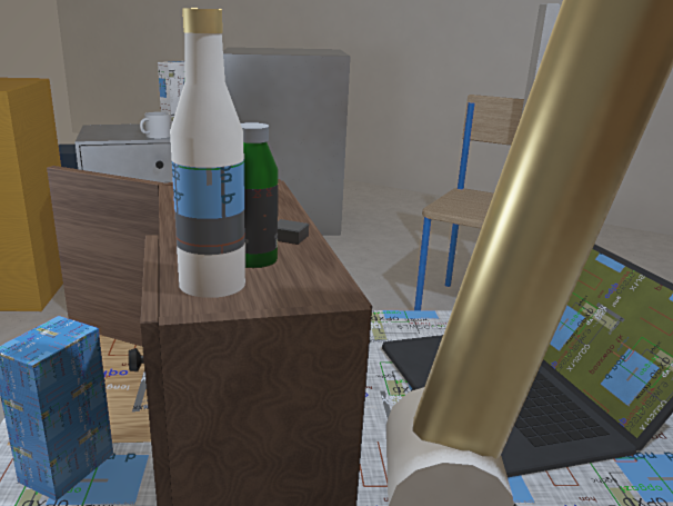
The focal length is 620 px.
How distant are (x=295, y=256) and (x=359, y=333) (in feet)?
0.44

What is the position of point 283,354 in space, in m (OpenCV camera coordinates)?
(-0.045, 0.086, 0.517)

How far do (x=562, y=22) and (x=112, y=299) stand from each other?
2.602ft

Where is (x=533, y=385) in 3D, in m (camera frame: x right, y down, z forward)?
(0.288, 0.195, 0.920)

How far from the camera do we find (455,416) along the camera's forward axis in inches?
18.38

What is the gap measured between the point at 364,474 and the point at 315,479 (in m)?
0.18

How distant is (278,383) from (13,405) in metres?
0.32

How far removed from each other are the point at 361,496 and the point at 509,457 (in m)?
0.20

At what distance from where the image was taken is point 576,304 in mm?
975

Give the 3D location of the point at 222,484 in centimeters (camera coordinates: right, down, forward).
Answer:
(-10.4, 21.1, 55.0)

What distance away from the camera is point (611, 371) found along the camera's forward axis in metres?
0.88

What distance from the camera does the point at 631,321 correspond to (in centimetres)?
88.7

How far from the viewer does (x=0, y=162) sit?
220.7 cm

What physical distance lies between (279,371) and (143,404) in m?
0.40

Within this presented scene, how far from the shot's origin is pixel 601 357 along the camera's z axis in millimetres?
898

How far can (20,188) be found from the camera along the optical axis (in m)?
2.25

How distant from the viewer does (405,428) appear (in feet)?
1.70

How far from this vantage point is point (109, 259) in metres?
0.94
